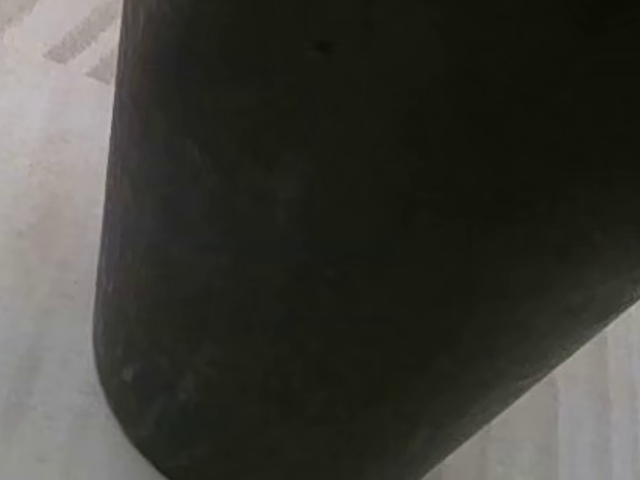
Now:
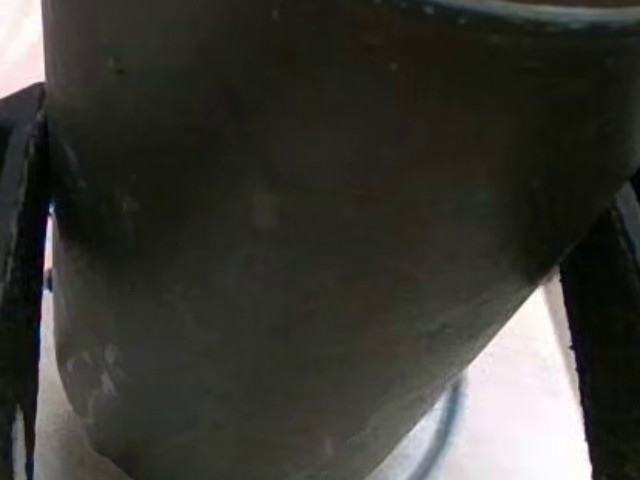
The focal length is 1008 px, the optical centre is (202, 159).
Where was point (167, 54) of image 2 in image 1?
on the gripper
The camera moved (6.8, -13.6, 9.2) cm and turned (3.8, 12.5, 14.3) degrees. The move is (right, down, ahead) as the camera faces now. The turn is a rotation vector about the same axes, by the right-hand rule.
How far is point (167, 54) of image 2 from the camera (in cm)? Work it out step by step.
Match in image 1: it moves with the camera, so can't triangulate
Depth ≈ 9.2 cm
